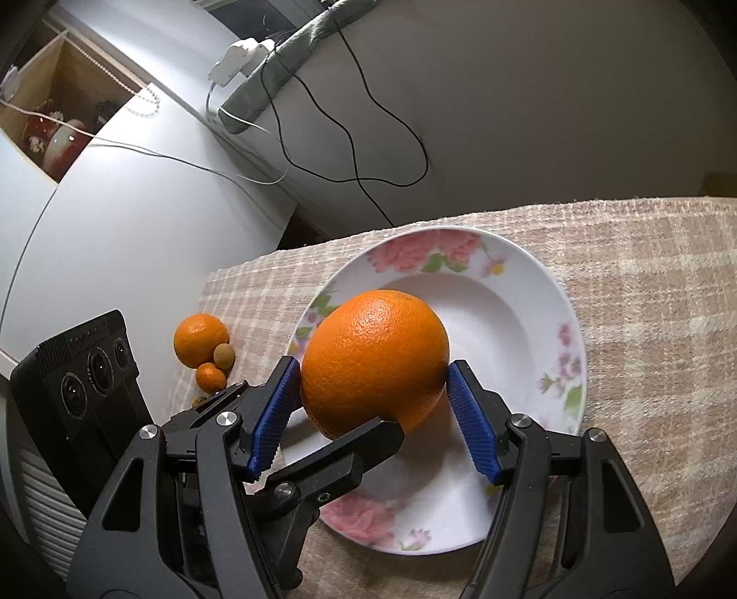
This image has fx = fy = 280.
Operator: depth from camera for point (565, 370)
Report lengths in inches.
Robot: ~3.6 in.
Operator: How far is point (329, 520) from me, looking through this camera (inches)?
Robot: ~4.4 in.
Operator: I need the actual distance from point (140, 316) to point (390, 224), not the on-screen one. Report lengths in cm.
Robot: ~58.5 cm.
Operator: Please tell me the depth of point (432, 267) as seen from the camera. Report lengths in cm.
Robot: ~16.5 cm.
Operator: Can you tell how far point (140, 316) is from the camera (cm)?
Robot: ~39.4 cm.
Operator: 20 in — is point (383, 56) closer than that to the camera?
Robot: Yes.
